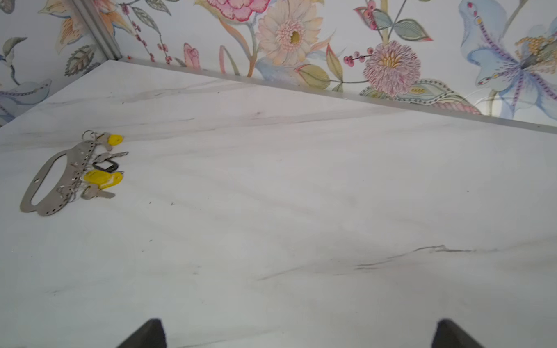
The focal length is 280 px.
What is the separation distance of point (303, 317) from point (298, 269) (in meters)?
0.046

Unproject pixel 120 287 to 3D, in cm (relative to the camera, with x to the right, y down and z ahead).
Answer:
(-17.3, 11.8, 31.6)

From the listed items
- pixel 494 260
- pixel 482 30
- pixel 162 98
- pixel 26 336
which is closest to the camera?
pixel 494 260

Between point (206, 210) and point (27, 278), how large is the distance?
0.712ft

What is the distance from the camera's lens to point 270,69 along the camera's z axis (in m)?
0.576

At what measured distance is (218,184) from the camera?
1.288 feet

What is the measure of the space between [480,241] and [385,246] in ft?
0.319

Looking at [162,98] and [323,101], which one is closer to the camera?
[323,101]

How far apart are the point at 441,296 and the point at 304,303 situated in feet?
0.422

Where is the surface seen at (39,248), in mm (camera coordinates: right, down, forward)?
(-303, 90, 373)

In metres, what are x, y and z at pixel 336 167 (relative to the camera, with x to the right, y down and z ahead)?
(0.081, -0.009, 0.375)

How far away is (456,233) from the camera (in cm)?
28.3

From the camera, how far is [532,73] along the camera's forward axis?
0.366m

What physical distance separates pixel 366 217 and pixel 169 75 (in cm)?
53.0

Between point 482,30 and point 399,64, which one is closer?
point 482,30

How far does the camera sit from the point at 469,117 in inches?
15.73

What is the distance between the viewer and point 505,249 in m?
0.263

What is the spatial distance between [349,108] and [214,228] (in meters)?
0.278

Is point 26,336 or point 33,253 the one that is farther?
point 33,253

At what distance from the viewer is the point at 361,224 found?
1.019 ft

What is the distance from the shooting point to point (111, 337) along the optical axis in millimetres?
282

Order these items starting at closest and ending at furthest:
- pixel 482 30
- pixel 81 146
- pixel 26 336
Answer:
pixel 26 336, pixel 482 30, pixel 81 146

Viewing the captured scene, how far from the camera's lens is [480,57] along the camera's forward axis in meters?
0.385
